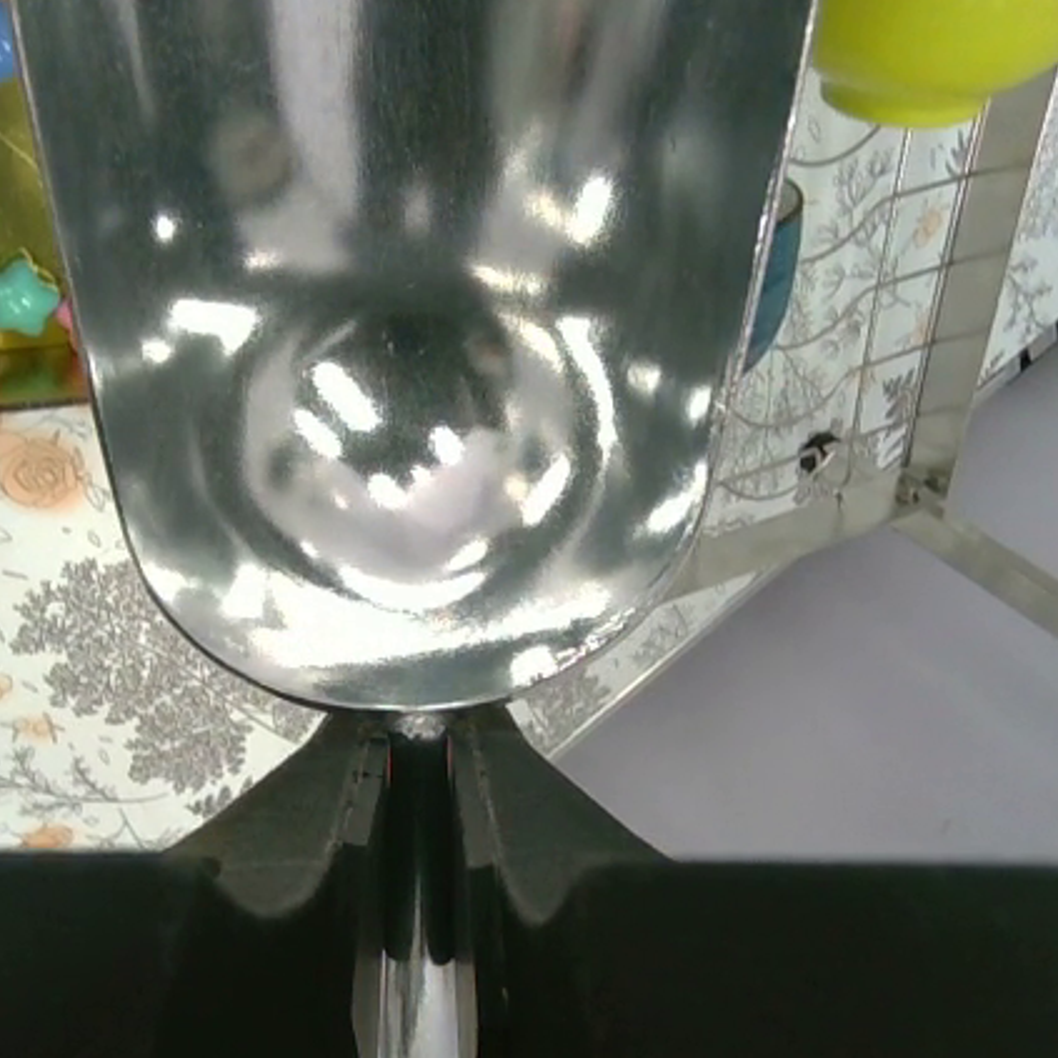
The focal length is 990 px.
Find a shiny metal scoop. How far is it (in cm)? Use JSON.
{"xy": [413, 216], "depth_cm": 8.7}
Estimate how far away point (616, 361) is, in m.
0.095
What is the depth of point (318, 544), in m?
0.100
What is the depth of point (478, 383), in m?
0.095
